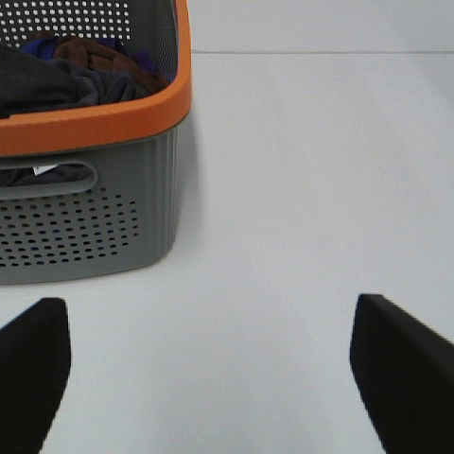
Tell me the along-axis distance from the gripper's tips to the grey perforated basket near [88, 228].
Answer: 24.5cm
What's the straight-line gap from fingertip to the towel near [17, 83]?
Answer: 36.3cm
Does the grey perforated basket near [88, 228] lie left or right of the jaws?
Answer: left
